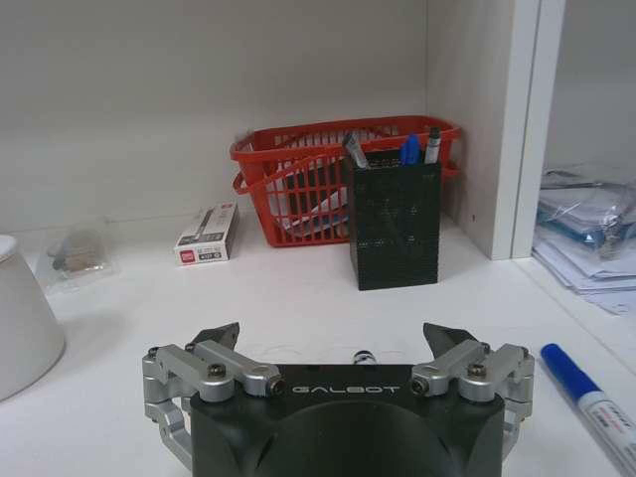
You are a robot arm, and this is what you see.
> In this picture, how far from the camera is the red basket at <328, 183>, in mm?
Around 407 mm
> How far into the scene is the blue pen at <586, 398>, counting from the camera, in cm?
Around 20.5 cm
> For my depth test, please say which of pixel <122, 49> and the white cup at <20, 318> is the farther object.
Pixel <122, 49>
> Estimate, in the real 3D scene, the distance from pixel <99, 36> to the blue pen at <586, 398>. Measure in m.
Around 0.631 m
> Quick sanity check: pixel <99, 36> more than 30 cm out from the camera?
Yes
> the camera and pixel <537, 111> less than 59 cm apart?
Yes
